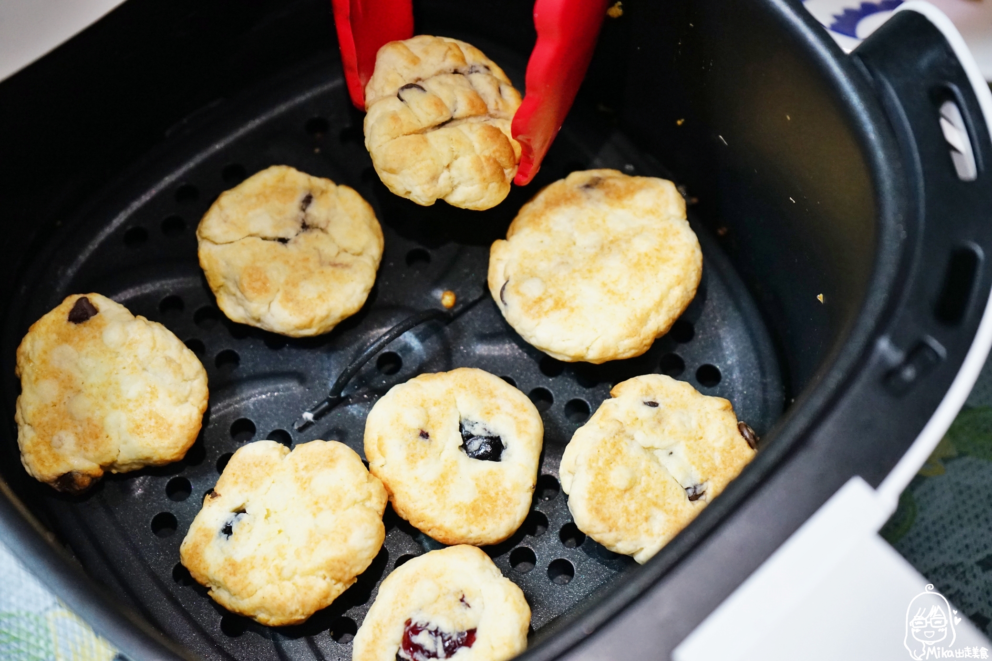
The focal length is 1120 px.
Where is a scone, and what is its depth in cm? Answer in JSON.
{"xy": [596, 267], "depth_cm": 31.0}
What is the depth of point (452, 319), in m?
0.322
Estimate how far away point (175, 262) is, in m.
0.327
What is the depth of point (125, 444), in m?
0.293
